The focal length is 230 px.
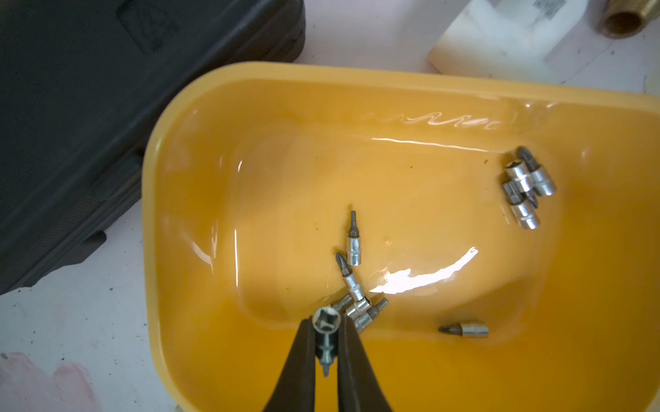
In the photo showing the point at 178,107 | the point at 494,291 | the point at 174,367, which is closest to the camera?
the point at 178,107

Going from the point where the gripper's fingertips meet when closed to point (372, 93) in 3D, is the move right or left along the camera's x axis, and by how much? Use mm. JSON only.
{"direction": "right", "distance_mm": 19}

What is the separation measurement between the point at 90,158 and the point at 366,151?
139 mm

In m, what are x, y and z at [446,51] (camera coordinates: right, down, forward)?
(0.064, -0.075, 0.124)

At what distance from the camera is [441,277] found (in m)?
0.17

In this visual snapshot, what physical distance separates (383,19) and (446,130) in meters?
0.07

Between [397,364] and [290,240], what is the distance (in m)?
0.11

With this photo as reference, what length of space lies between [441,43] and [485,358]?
19.0cm

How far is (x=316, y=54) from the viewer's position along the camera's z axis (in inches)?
5.82

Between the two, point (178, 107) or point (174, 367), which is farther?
point (174, 367)

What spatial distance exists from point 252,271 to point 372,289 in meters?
0.09

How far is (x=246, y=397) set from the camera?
0.13 metres

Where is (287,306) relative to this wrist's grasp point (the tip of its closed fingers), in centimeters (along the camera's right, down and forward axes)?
(-2.8, 2.2, 7.5)

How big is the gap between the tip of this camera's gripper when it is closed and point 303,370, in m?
0.03

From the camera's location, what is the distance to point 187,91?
3.49 inches

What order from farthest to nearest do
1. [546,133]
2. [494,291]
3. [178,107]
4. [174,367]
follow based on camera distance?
1. [494,291]
2. [546,133]
3. [174,367]
4. [178,107]

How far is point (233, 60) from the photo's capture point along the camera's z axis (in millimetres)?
99

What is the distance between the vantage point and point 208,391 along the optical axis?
4.69 inches

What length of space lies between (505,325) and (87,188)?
263 mm

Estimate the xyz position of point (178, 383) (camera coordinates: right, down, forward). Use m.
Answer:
(-0.070, 0.082, 0.110)

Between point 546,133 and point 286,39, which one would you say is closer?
point 286,39

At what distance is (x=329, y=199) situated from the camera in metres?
0.16

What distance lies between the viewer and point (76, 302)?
17.5 cm

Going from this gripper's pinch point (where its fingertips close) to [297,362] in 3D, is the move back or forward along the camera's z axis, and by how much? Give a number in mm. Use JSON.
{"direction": "back", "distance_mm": 25}

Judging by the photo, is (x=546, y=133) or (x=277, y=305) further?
(x=277, y=305)

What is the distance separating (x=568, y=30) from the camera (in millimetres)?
117

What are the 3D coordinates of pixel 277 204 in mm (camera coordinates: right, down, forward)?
(-33, 2, 159)
